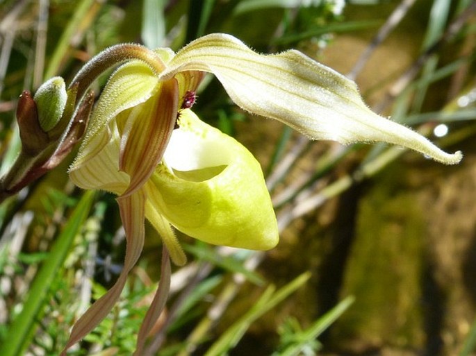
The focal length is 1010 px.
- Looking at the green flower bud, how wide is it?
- Close to 6 millimeters.
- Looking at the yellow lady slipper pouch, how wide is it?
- Close to 21 millimeters.
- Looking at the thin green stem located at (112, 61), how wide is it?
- Close to 3 millimeters.
